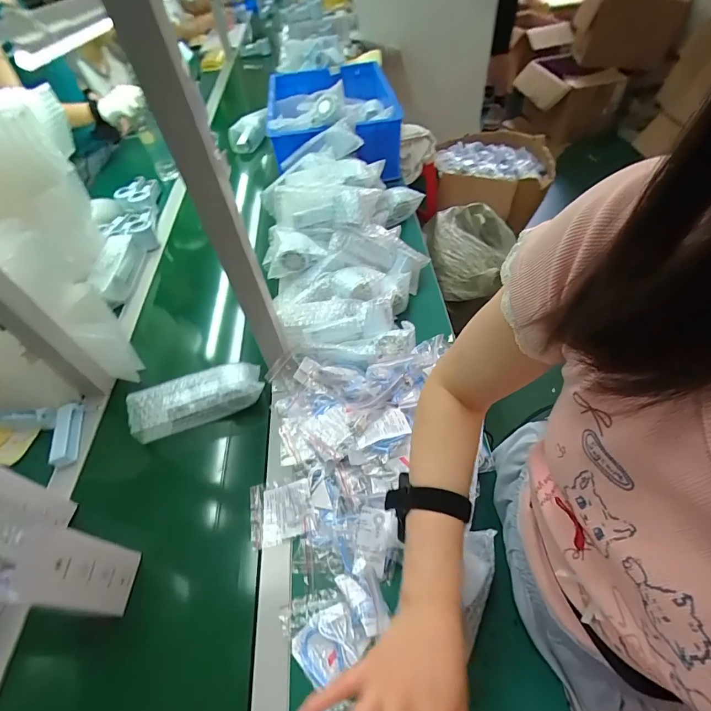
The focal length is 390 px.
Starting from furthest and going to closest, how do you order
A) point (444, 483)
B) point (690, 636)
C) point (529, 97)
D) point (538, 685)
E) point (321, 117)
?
point (529, 97)
point (321, 117)
point (538, 685)
point (444, 483)
point (690, 636)

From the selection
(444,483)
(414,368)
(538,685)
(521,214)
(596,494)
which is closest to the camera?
(596,494)

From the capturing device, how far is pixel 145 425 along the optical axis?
0.604 m

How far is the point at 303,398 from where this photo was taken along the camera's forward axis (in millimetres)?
634

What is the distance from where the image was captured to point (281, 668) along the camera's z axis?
1.460ft

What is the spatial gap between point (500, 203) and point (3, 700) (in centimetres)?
180.8

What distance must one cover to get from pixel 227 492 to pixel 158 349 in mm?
408

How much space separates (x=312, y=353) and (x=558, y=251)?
1.521 feet

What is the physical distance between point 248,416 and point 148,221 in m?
0.609

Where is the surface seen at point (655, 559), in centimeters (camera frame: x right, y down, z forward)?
(15.8, 10.8, 20.6)

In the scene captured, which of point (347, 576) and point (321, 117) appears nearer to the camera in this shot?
point (347, 576)

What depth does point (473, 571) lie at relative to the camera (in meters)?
0.437

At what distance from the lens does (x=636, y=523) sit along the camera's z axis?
215 millimetres

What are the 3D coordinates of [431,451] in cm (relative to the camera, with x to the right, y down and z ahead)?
(7.4, 9.2, 37.5)

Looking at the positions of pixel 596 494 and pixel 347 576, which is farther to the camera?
pixel 347 576

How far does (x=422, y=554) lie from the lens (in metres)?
0.340

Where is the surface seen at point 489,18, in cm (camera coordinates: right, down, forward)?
(68.4, -171.7, 198.3)

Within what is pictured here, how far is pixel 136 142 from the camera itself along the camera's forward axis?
48.99 inches

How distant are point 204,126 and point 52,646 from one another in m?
0.727

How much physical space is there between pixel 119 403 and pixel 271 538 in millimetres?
436

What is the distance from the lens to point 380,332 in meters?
0.668

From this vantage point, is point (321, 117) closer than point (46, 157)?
No

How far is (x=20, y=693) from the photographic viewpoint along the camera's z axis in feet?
1.711
